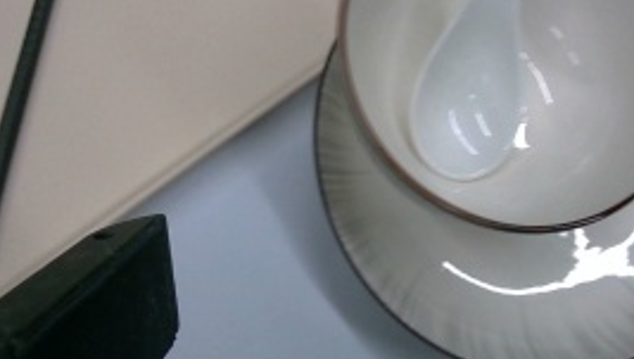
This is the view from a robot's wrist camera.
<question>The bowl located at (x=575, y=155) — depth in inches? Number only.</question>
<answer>7.5</answer>
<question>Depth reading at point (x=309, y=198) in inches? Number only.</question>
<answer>8.5</answer>
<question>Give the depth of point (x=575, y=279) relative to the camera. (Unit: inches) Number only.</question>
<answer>8.0</answer>
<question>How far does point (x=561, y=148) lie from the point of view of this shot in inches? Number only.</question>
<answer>7.7</answer>
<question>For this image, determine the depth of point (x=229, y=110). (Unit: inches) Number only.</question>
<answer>8.6</answer>
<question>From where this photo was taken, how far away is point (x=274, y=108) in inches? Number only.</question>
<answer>8.8</answer>
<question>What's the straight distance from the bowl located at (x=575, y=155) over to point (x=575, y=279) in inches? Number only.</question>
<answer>2.1</answer>
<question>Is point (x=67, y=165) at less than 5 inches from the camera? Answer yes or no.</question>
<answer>No.</answer>
